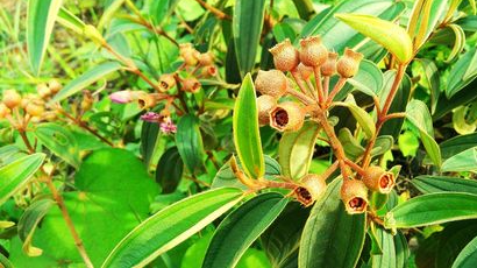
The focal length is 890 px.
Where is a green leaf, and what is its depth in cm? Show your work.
Pixel: (171, 227)
Edges: (102, 266), (237, 189)
Span in the image = √((237 - 102)² + (266 - 189)²) = 155 px
True span ≈ 4.2 cm
Distance from the camera = focal length · true span / span in the image = 890 · 4.2 / 155 = 24.1 cm
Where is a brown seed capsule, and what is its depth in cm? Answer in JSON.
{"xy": [354, 196], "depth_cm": 23.7}
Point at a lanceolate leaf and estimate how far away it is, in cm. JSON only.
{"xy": [249, 18], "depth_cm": 36.0}
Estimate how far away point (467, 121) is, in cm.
38.5
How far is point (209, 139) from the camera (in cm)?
40.1
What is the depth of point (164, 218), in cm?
24.2
